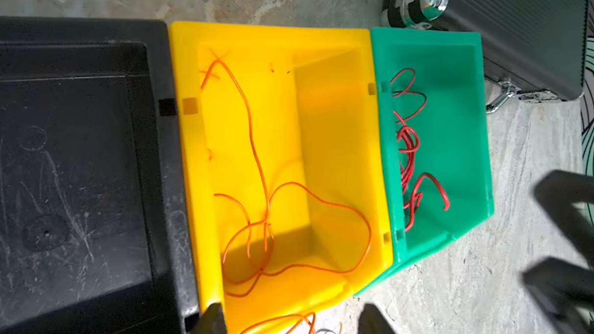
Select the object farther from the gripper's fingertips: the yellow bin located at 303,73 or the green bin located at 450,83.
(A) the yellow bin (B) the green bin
(B) the green bin
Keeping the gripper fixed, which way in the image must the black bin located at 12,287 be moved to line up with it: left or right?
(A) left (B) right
(B) right
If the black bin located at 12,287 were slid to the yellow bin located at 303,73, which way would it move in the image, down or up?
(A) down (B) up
(B) up
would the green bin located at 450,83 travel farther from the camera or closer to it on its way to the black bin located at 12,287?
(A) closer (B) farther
(A) closer
